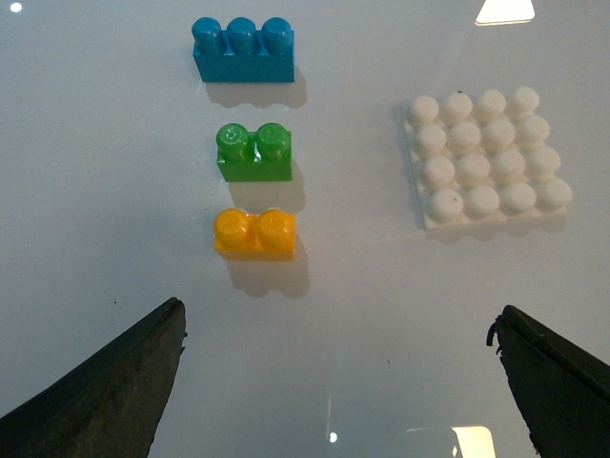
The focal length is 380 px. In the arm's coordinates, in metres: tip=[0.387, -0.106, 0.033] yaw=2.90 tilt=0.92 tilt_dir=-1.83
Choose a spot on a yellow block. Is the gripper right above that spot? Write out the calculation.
Yellow block: pixel (244, 236)
Going straight down, the gripper lands at: (302, 367)
Gap right in the picture: about -0.047 m
Gap up in the picture: about 0.087 m
Picture right, in the arm's axes = (cos(yaw), sin(yaw)) = (cos(2.90), sin(2.90)) = (-0.971, 0.239)
Picture up, in the arm's axes = (-sin(yaw), cos(yaw)) = (-0.239, -0.971)
Move = gap right * picture right + gap up * picture up = -0.047 * (-0.971, 0.239) + 0.087 * (-0.239, -0.971) = (0.025, -0.096) m
Goal = tip + move = (0.387, -0.106) + (0.025, -0.096) = (0.412, -0.202) m
Length of the move = sqrt(0.025^2 + (-0.096)^2) = 0.099 m
Lined up (within 0.02 m)? 0.099 >= 0.02, so no
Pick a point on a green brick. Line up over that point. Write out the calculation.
Green brick: pixel (251, 156)
Going straight down, the gripper lands at: (302, 367)
Gap right in the picture: about -0.049 m
Gap up in the picture: about 0.160 m
Picture right, in the arm's axes = (cos(yaw), sin(yaw)) = (cos(2.90), sin(2.90)) = (-0.971, 0.239)
Picture up, in the arm's axes = (-sin(yaw), cos(yaw)) = (-0.239, -0.971)
Move = gap right * picture right + gap up * picture up = -0.049 * (-0.971, 0.239) + 0.160 * (-0.239, -0.971) = (0.009, -0.167) m
Goal = tip + move = (0.387, -0.106) + (0.009, -0.167) = (0.396, -0.273) m
Length of the move = sqrt(0.009^2 + (-0.167)^2) = 0.167 m
Lined up already (within 0.02 m)? 0.167 >= 0.02, so no
